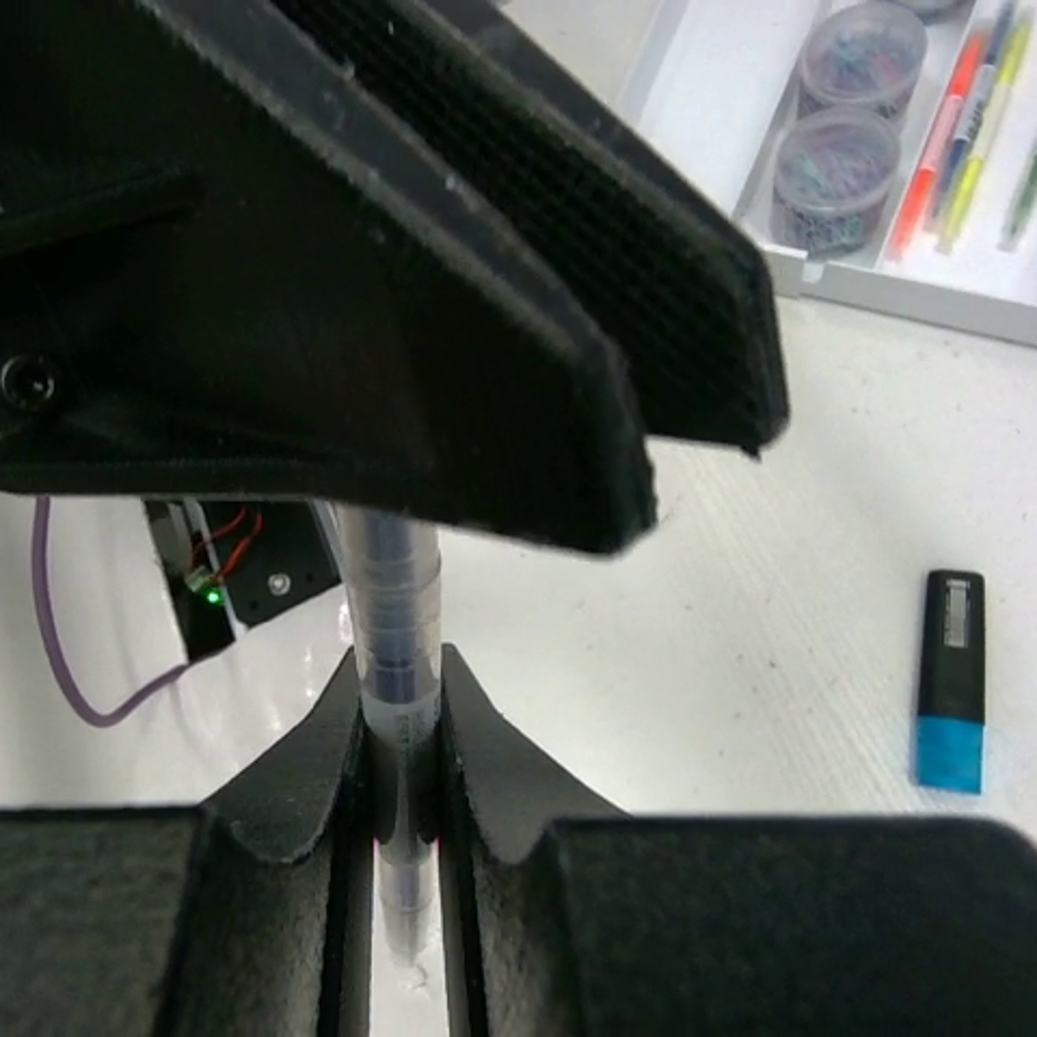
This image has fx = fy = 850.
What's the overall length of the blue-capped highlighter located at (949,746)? About 10cm
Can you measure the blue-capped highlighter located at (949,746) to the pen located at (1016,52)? About 38cm
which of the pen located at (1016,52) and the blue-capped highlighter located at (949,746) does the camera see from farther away The pen
